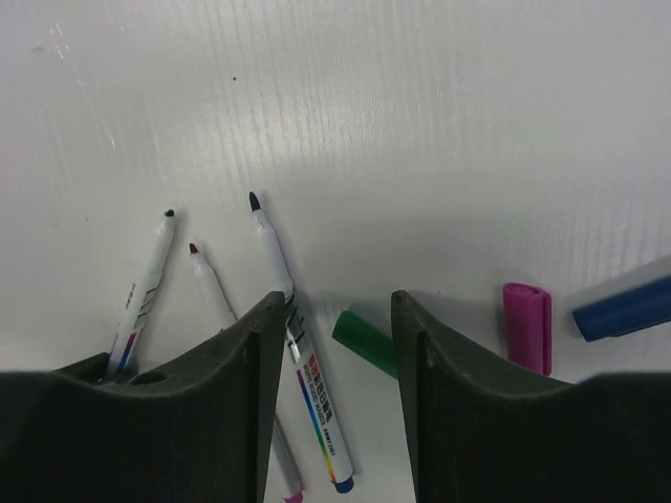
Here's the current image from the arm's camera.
(1) If you extend the line from the green cap at column 352, row 332 through the magenta cap at column 527, row 304 beyond the magenta cap at column 527, row 304, does it keep heading right or left horizontally?
Solution: Right.
(2) Knock the magenta cap at column 527, row 304 into the green cap at column 352, row 332: which way does the green cap at column 352, row 332 go on camera, left or right?
Solution: Left.
